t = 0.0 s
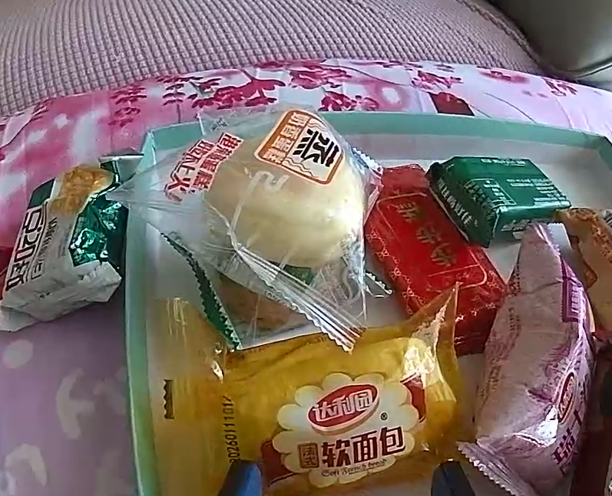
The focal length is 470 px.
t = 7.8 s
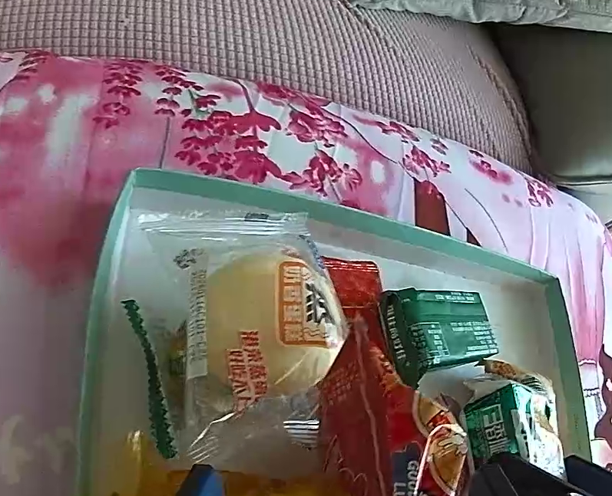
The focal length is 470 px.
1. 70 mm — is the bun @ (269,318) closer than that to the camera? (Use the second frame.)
no
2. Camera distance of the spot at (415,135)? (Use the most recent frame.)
roughly 355 mm
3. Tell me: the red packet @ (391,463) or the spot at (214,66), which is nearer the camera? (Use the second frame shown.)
the red packet @ (391,463)
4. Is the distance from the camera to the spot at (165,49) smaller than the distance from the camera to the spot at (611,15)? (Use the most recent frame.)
yes
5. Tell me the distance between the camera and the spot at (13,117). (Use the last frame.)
roughly 222 mm
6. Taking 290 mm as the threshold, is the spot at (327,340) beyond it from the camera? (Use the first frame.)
no
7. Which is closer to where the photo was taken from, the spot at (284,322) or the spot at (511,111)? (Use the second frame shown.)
the spot at (284,322)
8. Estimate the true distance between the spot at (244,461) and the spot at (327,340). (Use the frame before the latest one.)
roughly 45 mm
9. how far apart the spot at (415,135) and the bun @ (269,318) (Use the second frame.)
roughly 250 mm
